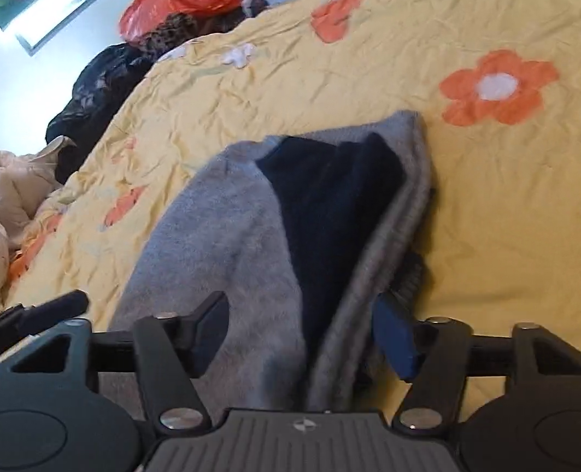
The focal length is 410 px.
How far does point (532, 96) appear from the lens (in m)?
0.236

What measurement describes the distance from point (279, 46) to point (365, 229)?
15.92 inches

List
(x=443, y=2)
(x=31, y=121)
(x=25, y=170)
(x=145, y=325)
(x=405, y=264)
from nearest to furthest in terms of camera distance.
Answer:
(x=145, y=325) → (x=405, y=264) → (x=443, y=2) → (x=25, y=170) → (x=31, y=121)

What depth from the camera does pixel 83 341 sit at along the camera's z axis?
7.7cm

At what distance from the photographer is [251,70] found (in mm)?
523

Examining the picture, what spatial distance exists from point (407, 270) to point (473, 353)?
0.119 meters

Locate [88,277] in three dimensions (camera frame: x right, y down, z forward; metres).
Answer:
(-0.228, 0.050, 0.420)

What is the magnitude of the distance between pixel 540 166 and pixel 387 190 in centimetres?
9.5

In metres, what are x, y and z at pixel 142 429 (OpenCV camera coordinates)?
(-0.024, 0.032, 0.058)

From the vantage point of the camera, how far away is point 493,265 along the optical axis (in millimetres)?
189

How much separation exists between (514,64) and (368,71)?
0.499ft

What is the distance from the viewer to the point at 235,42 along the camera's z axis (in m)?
0.662

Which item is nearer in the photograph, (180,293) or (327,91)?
(180,293)

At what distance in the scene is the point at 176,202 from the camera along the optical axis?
0.325 meters

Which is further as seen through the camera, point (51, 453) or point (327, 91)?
point (327, 91)

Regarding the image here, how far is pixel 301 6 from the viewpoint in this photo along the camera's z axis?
1.997 ft

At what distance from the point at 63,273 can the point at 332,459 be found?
51.0 centimetres

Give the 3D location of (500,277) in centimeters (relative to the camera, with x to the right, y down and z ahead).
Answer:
(10.4, 2.2, 18.3)

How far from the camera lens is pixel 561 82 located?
226 millimetres

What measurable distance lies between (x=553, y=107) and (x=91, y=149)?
2.670 feet

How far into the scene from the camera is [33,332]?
0.261m

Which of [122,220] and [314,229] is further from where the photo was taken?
[122,220]

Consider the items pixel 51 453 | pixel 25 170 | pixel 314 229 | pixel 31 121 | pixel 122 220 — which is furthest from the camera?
pixel 31 121
